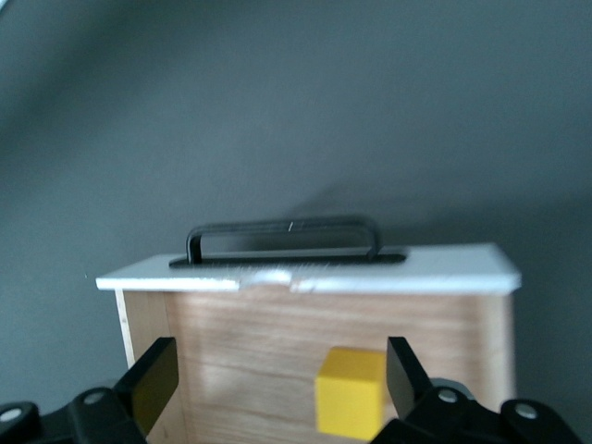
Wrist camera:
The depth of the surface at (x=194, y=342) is 14.2 in.
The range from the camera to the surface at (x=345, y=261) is 10.6 in.
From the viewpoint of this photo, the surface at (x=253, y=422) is 14.4 in away.
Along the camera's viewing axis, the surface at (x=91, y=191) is 19.0 in out.
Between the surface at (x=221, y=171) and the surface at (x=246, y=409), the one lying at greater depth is the surface at (x=221, y=171).
